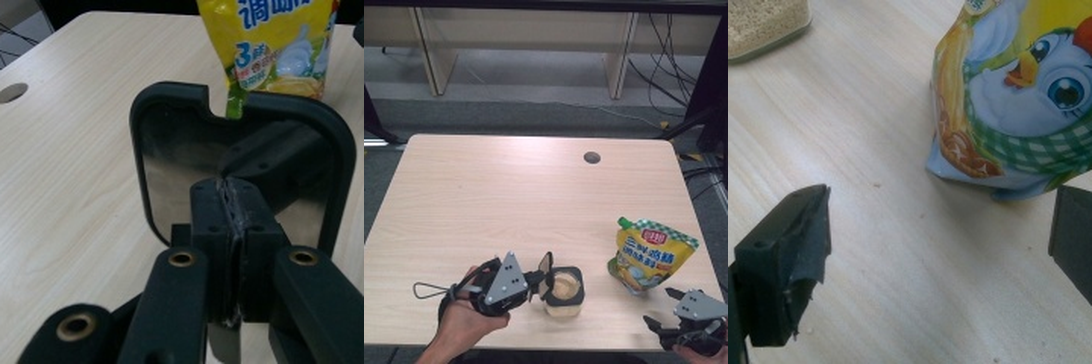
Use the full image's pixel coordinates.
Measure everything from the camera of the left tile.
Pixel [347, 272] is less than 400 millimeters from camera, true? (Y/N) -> Y
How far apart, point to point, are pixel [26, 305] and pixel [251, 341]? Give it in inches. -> 6.4 inches
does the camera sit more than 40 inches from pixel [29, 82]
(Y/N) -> N
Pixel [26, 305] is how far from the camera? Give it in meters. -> 0.243 meters
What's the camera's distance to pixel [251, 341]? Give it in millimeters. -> 197 millimeters
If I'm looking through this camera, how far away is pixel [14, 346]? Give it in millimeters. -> 224 millimeters
